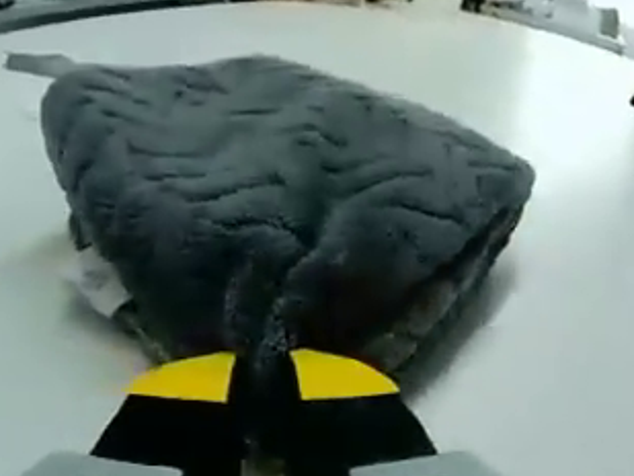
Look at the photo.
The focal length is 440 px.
further back: the spot at pixel <58, 327> or the spot at pixel <40, 19>: the spot at pixel <40, 19>
dist the spot at pixel <345, 202> to the spot at pixel <58, 327>: 12 cm
less depth (the spot at pixel <122, 442> vs the spot at pixel <234, 366>): the spot at pixel <122, 442>
range to the spot at pixel <220, 280>: 12 cm
estimated depth of the spot at pixel <345, 202>: 13 cm
the spot at pixel <226, 255> depth (from camera): 12 cm
point-to-point distance the spot at pixel <122, 442>–the spot at pixel <40, 19>: 263 cm
